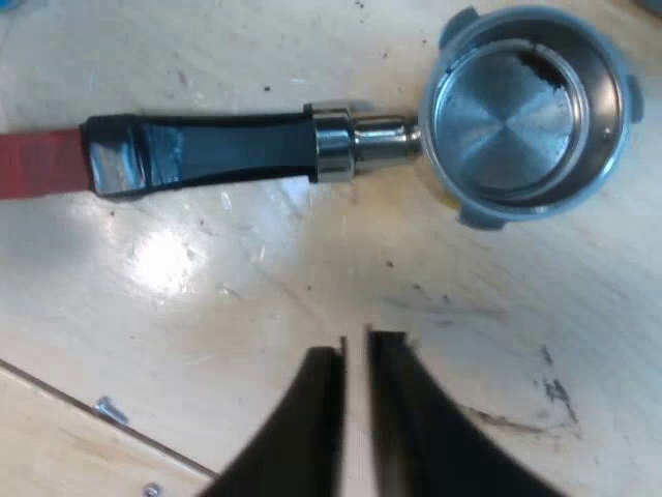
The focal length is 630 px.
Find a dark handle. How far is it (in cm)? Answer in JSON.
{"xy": [139, 154], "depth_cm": 19.6}
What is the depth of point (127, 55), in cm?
21.9
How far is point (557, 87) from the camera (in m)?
0.20
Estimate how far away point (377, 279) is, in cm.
22.7
